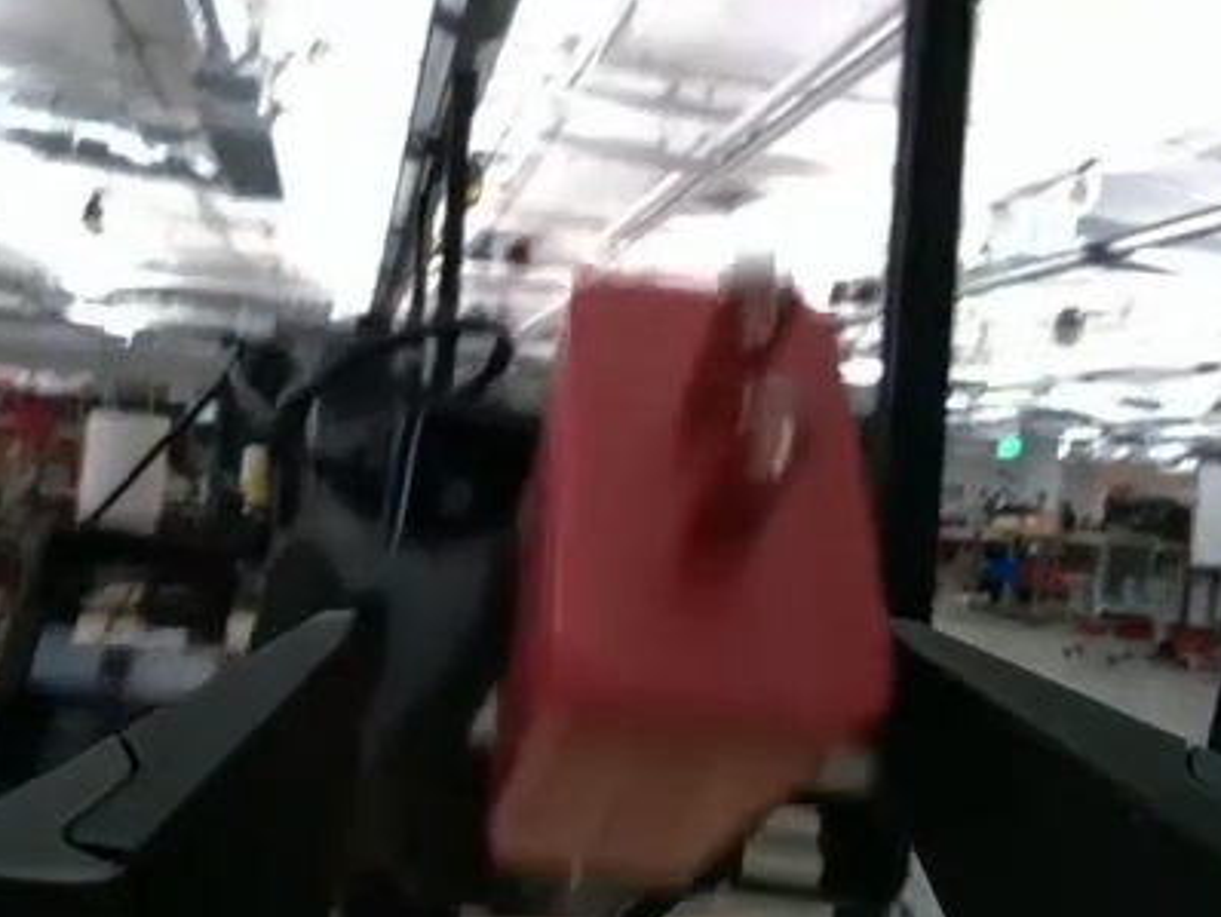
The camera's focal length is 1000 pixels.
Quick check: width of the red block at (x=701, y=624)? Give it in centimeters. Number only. 3
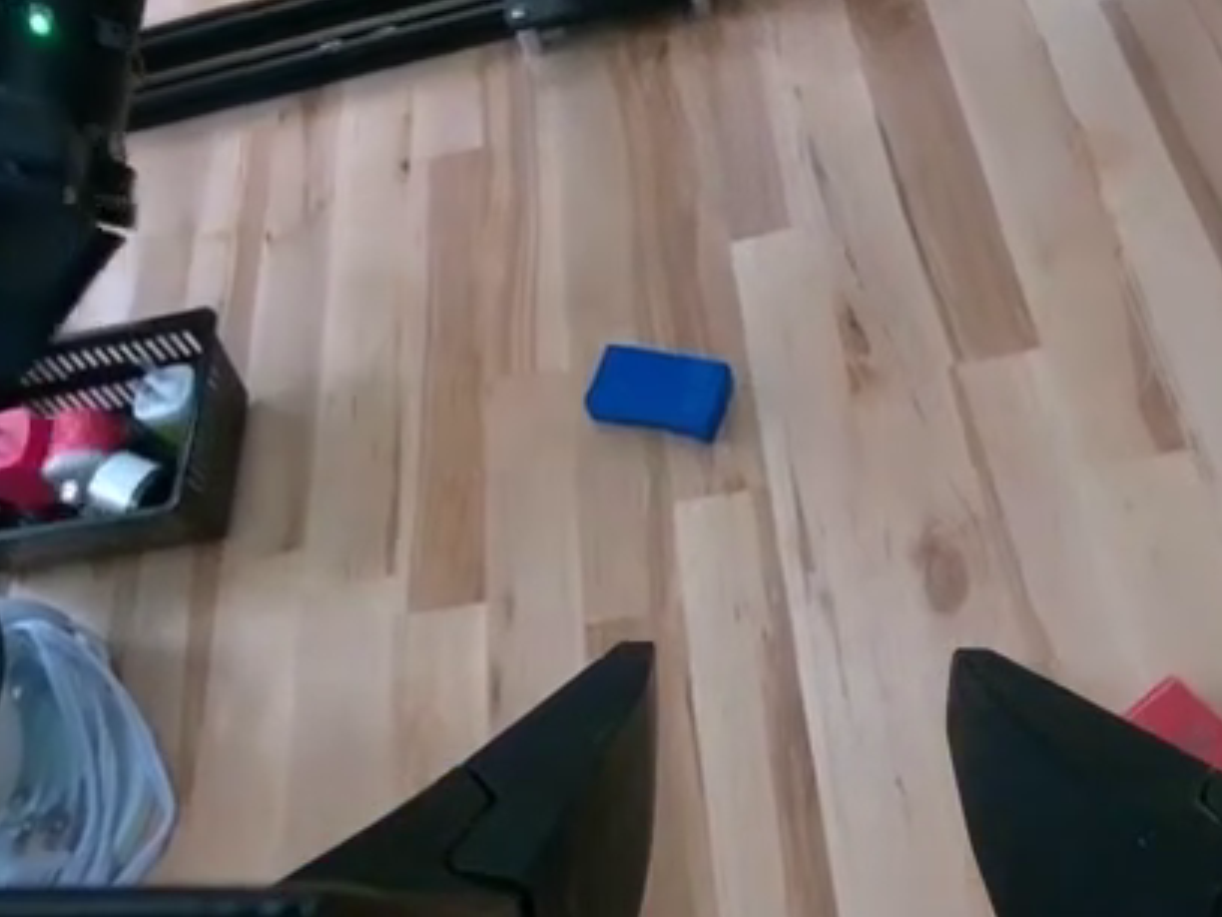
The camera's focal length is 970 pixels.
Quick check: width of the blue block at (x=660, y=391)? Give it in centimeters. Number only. 4
